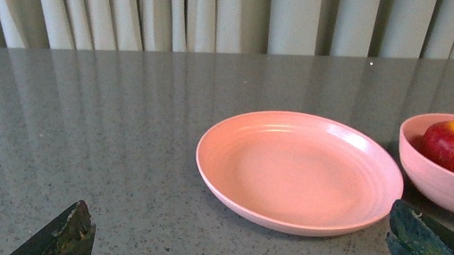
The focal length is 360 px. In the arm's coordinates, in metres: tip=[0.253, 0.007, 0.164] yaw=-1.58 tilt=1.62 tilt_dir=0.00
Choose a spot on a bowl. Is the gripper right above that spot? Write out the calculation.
Bowl: pixel (439, 180)
Spot straight below the gripper: below the image
Offset right in the image ≈ 0.191 m
Offset up in the image ≈ 0.160 m
Image right, in the arm's axes = (cos(yaw), sin(yaw)) = (cos(-1.58), sin(-1.58)) = (-0.009, -1.000)
Image up, in the arm's axes = (-sin(yaw), cos(yaw)) = (1.000, -0.009)
Move = offset right × image right + offset up × image up = 0.191 × (-0.009, -1.000) + 0.160 × (1.000, -0.009) = (0.158, -0.192) m
New position = tip + move = (0.253, 0.007) + (0.158, -0.192) = (0.411, -0.185) m
Distance to move = √(0.158² + (-0.192)²) = 0.249 m
Lined up (within 0.02 m)? 0.249 ≥ 0.02, so no
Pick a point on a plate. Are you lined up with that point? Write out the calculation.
Plate: pixel (300, 170)
Spot straight below the gripper: below the image
Offset right in the image ≈ 0.099 m
Offset up in the image ≈ 0.230 m
Image right, in the arm's axes = (cos(yaw), sin(yaw)) = (cos(-1.58), sin(-1.58)) = (-0.009, -1.000)
Image up, in the arm's axes = (-sin(yaw), cos(yaw)) = (1.000, -0.009)
Move = offset right × image right + offset up × image up = 0.099 × (-0.009, -1.000) + 0.230 × (1.000, -0.009) = (0.229, -0.101) m
New position = tip + move = (0.253, 0.007) + (0.229, -0.101) = (0.482, -0.094) m
Distance to move = √(0.229² + (-0.101)²) = 0.250 m
Lined up (within 0.02 m)? 0.250 ≥ 0.02, so no
